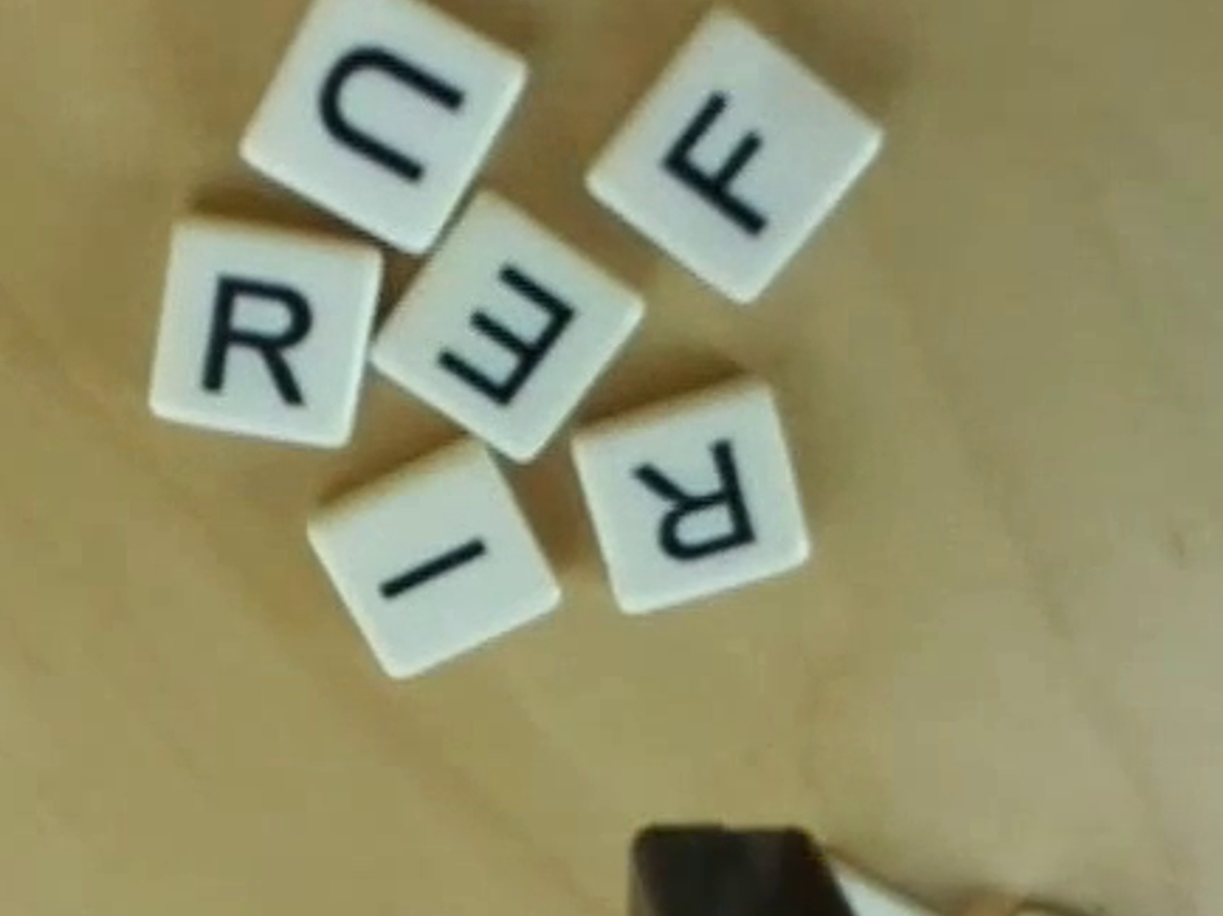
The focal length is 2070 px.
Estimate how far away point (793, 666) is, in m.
0.21
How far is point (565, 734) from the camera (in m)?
0.21
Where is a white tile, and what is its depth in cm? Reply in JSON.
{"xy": [748, 145], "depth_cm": 17.6}
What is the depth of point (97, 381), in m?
0.19
